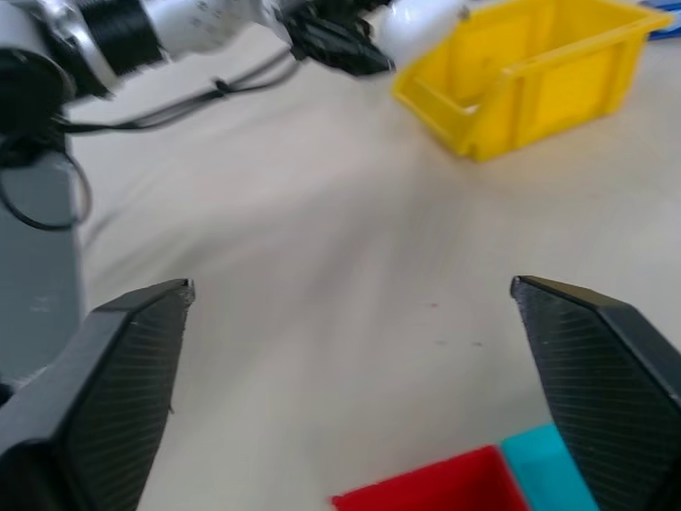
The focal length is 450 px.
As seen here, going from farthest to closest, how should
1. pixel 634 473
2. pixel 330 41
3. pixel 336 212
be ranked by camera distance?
pixel 336 212 → pixel 330 41 → pixel 634 473

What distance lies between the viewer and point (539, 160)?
348 millimetres

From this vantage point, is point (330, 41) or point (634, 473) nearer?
point (634, 473)

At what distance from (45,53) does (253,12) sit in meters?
0.128

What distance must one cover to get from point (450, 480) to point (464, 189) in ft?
0.733

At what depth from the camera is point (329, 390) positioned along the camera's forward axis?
0.800 ft

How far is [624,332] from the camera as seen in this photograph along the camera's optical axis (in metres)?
0.069

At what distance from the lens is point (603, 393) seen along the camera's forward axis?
0.233 ft

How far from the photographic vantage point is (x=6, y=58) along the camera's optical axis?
0.248 metres

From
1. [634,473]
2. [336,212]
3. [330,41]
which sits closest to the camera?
[634,473]

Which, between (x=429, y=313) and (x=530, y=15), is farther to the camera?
(x=530, y=15)

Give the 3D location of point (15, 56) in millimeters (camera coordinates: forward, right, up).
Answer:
(250, -184, 113)

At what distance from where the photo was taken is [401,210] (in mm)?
333

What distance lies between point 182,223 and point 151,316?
0.308 meters

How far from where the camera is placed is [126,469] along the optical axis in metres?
0.066

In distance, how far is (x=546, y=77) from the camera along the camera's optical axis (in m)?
0.319

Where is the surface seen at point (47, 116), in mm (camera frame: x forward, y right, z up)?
(282, -187, 89)

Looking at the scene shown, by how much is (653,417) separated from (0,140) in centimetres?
35.0

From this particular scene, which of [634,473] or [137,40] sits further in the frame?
[137,40]

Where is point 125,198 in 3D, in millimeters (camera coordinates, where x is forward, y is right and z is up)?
(408, -197, 52)

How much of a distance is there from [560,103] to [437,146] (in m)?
0.097

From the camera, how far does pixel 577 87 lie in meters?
0.339
